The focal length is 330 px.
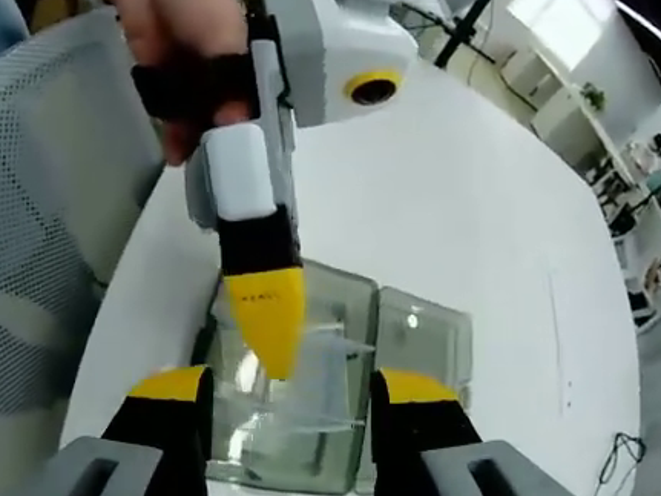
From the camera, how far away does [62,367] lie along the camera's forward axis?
0.20 meters

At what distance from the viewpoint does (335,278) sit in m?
0.24

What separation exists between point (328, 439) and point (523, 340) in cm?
29.8

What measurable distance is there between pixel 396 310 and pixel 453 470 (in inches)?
8.44

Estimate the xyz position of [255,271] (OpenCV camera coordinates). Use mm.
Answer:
(-26, 8, 111)

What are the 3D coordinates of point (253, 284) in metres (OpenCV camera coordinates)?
(-0.027, 0.013, 0.111)

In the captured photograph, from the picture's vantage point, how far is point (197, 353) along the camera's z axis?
17.8 cm

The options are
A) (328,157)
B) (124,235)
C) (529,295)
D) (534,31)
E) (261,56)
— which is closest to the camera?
(261,56)

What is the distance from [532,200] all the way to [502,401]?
0.42 m

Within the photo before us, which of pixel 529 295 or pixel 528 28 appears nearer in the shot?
pixel 529 295

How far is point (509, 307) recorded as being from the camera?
0.38 m

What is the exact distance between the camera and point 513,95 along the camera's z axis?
3.49 meters

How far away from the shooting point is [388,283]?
0.31 metres

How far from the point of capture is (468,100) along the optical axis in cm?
64.8

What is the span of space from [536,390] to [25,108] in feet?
1.91

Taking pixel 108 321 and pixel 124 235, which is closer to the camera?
pixel 108 321

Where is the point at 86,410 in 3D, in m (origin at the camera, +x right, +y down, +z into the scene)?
(-0.163, 0.118, 0.156)

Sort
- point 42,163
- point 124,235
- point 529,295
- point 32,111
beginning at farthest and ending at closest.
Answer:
point 529,295
point 124,235
point 42,163
point 32,111

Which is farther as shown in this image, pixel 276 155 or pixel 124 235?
pixel 124 235

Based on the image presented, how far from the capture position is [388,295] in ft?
0.85

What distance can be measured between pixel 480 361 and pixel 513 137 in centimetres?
59.1

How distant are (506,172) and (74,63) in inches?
25.87

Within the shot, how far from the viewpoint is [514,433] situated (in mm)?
294
